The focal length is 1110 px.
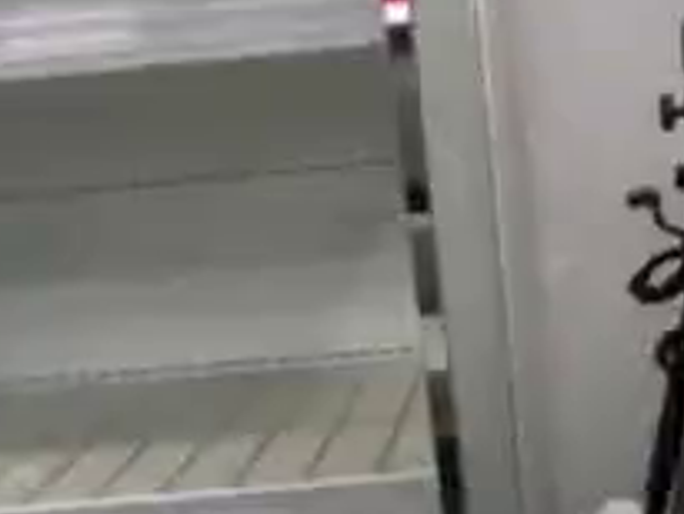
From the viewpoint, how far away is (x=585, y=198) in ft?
4.400

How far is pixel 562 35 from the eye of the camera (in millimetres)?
1331

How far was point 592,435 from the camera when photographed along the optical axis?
4.470ft

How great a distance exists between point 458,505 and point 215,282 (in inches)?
23.44

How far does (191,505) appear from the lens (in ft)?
2.920

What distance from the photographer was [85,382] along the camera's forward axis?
1307 mm

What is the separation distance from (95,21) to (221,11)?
98 millimetres

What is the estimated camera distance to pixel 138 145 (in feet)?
4.191

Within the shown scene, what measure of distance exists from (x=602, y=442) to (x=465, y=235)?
0.697 meters

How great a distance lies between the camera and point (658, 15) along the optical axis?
4.308ft

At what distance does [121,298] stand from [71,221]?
0.096 metres

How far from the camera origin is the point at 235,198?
49.71 inches

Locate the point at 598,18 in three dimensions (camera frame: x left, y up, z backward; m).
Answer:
(-0.308, 0.286, -1.324)

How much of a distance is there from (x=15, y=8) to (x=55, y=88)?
0.094 m

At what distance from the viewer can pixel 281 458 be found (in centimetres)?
97.5

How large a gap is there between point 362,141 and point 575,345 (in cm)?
36.9

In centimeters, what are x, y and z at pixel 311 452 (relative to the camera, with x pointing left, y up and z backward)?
(2.4, -17.0, -98.2)

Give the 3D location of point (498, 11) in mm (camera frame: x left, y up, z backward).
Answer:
(-189, 289, -1336)
